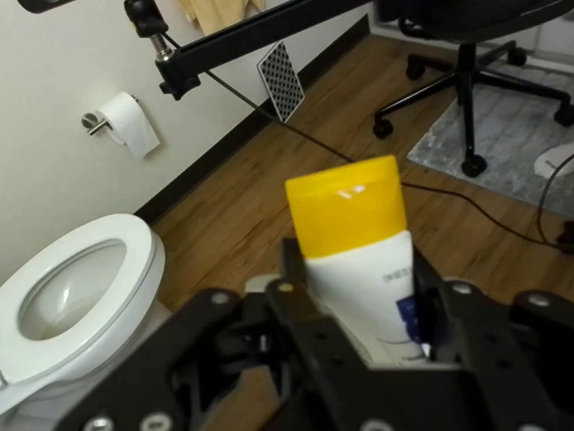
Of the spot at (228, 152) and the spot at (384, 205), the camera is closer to the spot at (384, 205).
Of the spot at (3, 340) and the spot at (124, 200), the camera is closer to the spot at (3, 340).
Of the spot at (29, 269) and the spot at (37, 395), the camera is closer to the spot at (37, 395).
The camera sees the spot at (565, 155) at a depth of 1322 mm.
